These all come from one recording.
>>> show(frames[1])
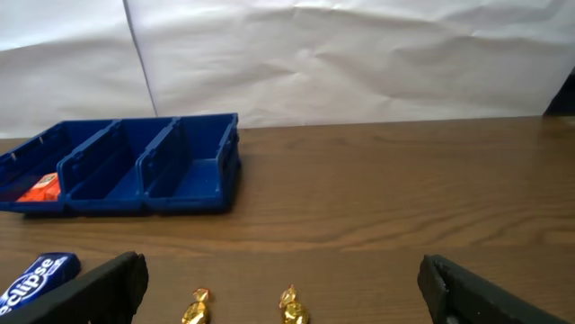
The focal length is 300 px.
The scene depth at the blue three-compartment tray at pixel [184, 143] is 457 mm.
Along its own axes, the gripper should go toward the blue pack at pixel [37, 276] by 233 mm to the left and 146 mm down.
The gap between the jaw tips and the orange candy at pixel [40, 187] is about 439 mm.
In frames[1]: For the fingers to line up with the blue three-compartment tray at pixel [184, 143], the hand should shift 164 mm to the left.
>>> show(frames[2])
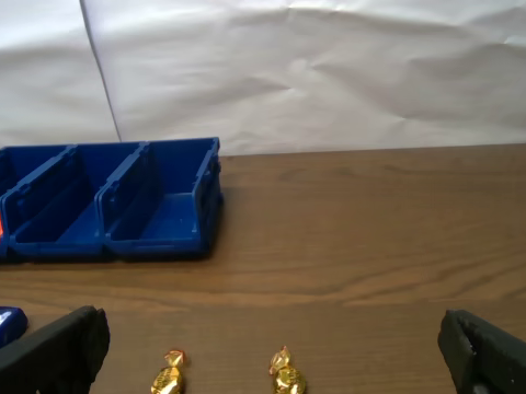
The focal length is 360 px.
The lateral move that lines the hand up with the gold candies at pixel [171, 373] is 76 mm to the left.
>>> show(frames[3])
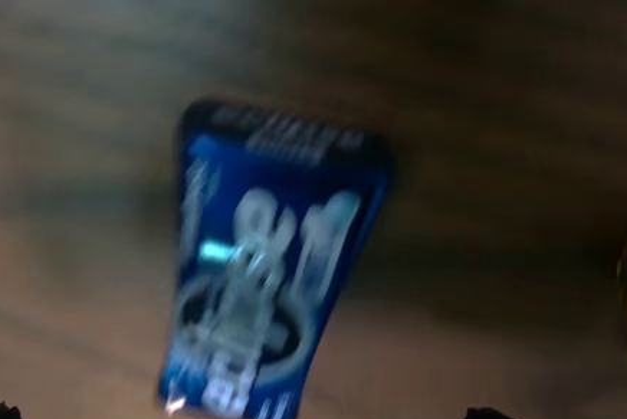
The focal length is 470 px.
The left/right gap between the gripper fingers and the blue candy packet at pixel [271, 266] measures 4 mm to the right.
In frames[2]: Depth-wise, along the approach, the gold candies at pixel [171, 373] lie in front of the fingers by 87 mm.
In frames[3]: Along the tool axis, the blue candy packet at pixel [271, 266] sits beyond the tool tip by 7 mm.
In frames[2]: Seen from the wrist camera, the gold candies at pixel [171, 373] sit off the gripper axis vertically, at 151 mm down.
